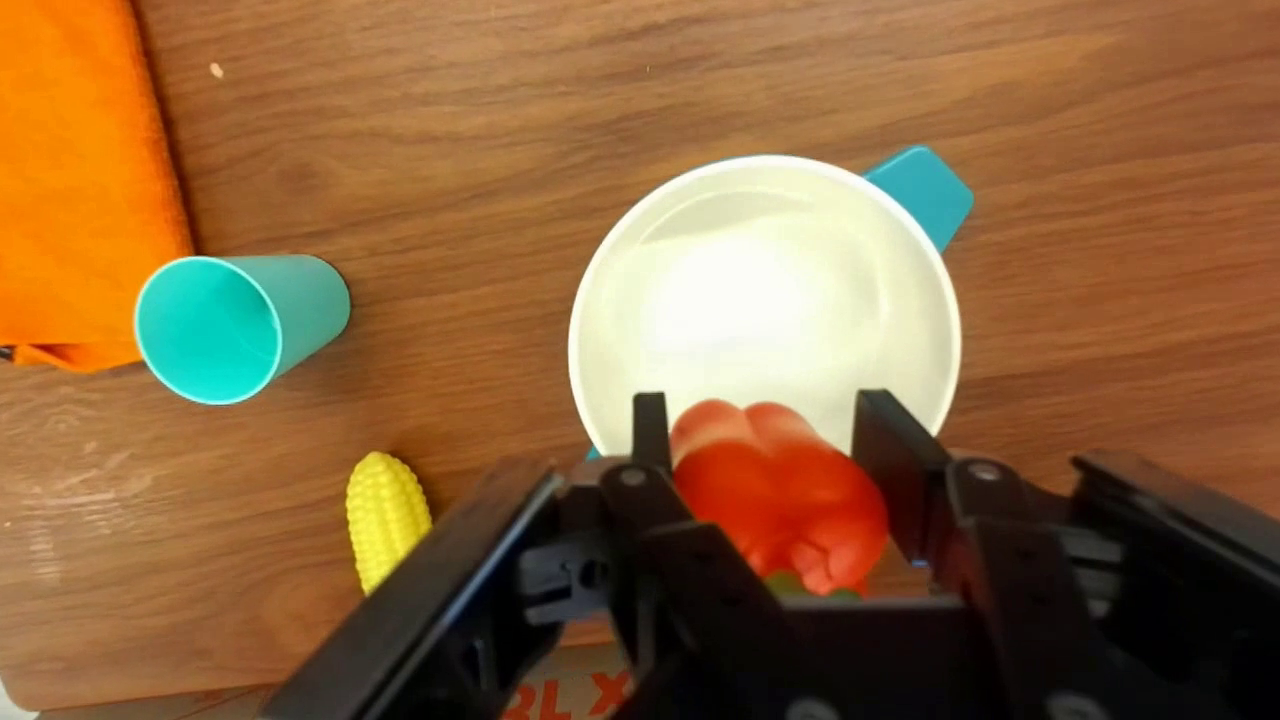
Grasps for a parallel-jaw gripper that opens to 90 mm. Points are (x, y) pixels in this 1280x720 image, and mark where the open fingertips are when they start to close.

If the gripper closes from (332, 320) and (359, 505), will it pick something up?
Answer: No

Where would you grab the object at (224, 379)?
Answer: [[221, 222], [294, 408]]

